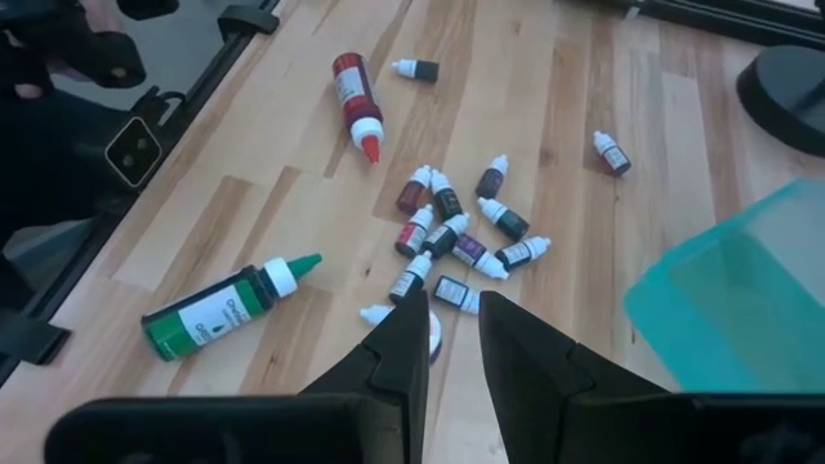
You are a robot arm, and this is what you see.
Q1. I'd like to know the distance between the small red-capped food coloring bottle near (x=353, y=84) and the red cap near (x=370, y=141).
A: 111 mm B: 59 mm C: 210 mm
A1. B

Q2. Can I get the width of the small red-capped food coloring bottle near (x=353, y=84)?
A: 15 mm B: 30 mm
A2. B

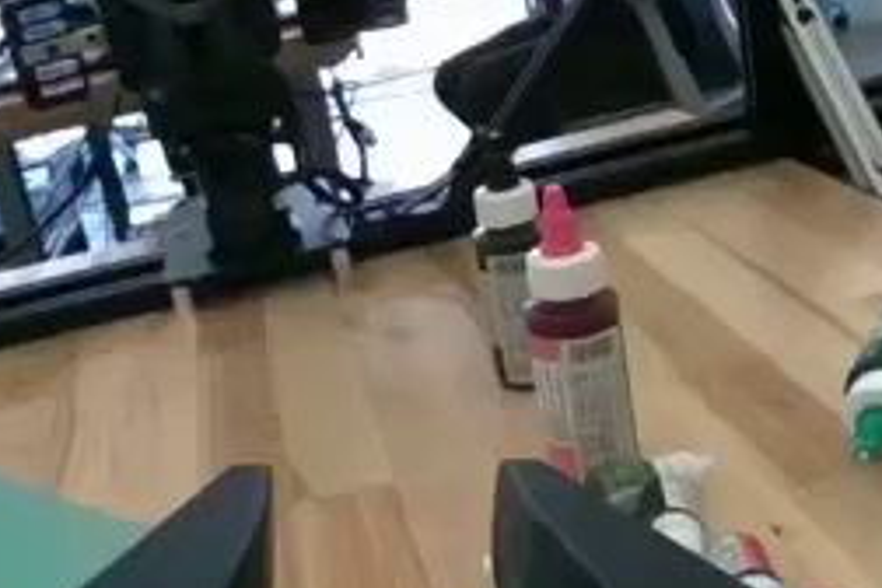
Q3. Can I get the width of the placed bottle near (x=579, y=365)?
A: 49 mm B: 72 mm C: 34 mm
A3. C

